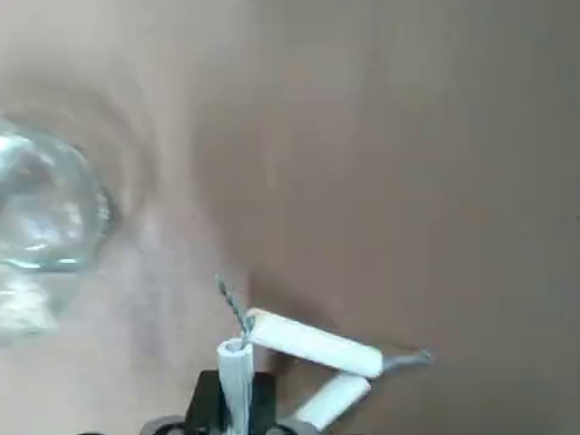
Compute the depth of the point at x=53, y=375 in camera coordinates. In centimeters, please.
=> That's 19.9 cm.
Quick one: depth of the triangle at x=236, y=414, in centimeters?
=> The triangle at x=236, y=414 sits about 14.2 cm away.
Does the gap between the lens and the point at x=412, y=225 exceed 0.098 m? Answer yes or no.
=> yes
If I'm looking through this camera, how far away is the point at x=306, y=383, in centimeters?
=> 19.2 cm from the camera.
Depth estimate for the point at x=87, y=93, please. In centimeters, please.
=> It's about 16.9 cm away.
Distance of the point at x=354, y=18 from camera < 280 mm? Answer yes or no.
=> yes
